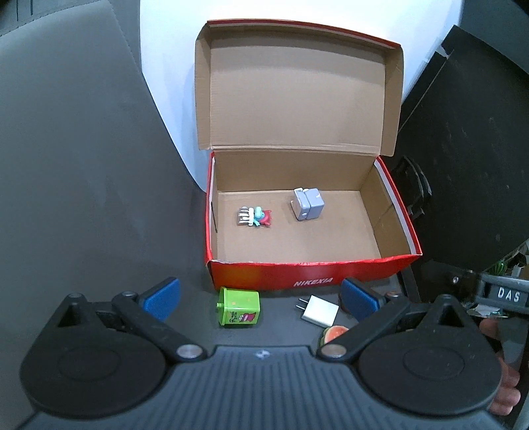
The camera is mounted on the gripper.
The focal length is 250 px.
Q1. Does the green cube-shaped toy at (240, 307) stretch wider than 47 millimetres?
A1. Yes.

Q2. What is the distance between the camera and the small grey block-shaped toy at (305, 205)? Reply in plain English.
A2. It's about 435 millimetres away.

